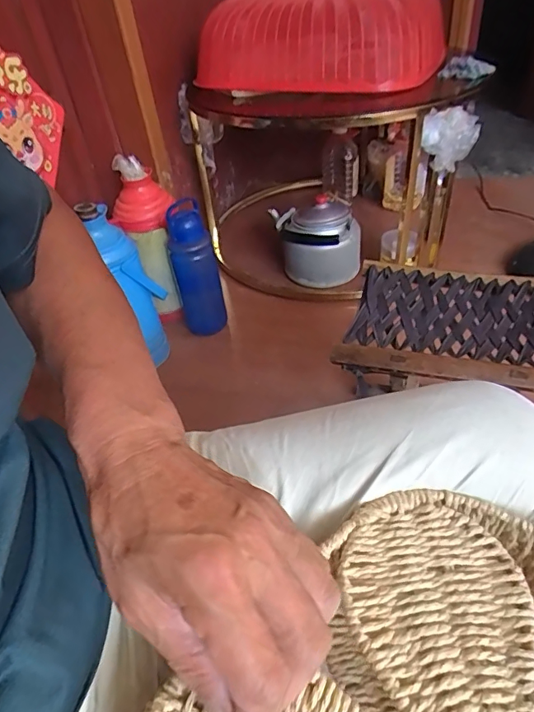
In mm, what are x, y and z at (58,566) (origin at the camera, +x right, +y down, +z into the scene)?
(-122, 123, 279)

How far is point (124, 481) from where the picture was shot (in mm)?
232

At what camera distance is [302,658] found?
20.0 centimetres

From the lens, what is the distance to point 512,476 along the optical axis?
1.058 ft

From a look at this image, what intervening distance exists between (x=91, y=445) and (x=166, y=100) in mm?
1218

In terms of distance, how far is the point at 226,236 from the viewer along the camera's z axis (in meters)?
1.52

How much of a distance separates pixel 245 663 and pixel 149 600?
0.05 m

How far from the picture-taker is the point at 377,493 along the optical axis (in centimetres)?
31.9

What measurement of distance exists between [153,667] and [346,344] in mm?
445

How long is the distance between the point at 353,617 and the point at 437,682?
0.05m

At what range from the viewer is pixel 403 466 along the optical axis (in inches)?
12.72

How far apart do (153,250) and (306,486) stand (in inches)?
35.78

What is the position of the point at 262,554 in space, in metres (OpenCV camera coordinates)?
(-0.002, 0.088, 0.212)

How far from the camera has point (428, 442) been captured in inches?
12.90

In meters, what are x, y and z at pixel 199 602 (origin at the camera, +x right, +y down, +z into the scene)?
(-0.027, 0.100, 0.192)

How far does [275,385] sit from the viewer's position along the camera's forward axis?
43.16 inches

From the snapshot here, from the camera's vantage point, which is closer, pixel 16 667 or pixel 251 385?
pixel 16 667

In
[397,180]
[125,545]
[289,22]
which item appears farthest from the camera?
[397,180]

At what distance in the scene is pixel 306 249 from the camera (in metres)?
1.24

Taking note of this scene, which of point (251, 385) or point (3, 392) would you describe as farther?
point (251, 385)

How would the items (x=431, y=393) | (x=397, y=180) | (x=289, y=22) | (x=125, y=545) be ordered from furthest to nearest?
(x=397, y=180)
(x=289, y=22)
(x=431, y=393)
(x=125, y=545)

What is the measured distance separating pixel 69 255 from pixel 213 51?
938 mm
